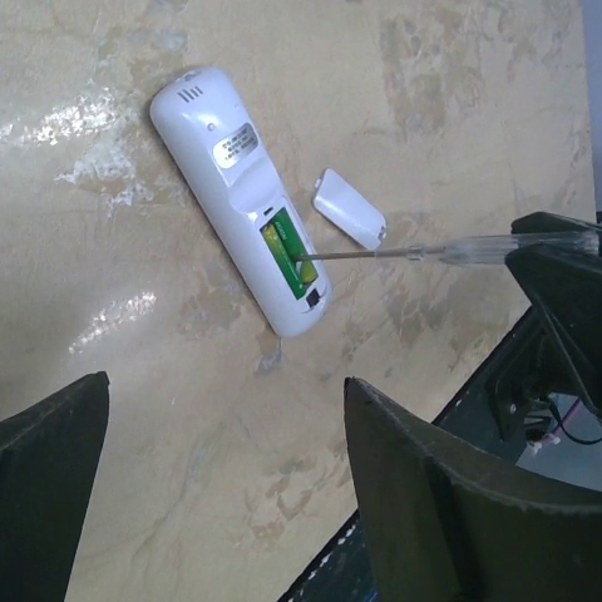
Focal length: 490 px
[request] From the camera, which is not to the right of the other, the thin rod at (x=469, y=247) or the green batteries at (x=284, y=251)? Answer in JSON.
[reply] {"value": "the green batteries"}
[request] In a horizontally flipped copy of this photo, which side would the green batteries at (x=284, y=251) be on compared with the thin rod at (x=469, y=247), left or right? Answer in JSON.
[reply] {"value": "right"}
